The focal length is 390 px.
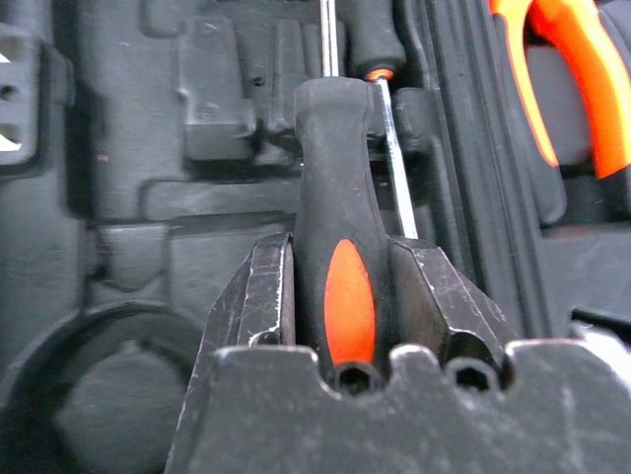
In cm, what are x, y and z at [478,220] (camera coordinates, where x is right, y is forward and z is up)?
(4.9, 11.1, 0.4)

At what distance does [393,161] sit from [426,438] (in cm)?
8.6

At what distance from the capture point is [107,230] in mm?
109

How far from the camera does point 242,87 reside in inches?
4.67

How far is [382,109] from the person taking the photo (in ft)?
0.39

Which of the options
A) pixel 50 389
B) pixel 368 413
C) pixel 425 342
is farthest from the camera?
pixel 50 389

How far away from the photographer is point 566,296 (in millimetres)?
113

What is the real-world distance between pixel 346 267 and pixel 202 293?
0.04 metres

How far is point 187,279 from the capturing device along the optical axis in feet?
0.35

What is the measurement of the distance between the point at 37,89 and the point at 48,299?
2.38 inches

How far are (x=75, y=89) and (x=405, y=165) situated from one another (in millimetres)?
105

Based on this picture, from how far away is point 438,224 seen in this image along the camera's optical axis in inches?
4.43

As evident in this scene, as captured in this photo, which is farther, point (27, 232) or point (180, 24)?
point (180, 24)

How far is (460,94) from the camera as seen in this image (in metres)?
0.12

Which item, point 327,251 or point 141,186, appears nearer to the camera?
point 327,251

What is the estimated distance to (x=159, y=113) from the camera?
0.407 ft

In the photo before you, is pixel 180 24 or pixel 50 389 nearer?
pixel 50 389

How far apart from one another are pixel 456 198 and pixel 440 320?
58 millimetres

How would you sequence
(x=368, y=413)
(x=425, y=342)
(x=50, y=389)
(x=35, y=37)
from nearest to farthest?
(x=368, y=413), (x=425, y=342), (x=50, y=389), (x=35, y=37)

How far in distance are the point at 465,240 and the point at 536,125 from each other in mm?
48

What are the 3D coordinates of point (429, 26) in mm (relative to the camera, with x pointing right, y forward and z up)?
(39, 127, 68)

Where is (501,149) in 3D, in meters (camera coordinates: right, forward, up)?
(0.056, 0.113, 0.025)

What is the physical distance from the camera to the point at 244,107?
0.12 meters
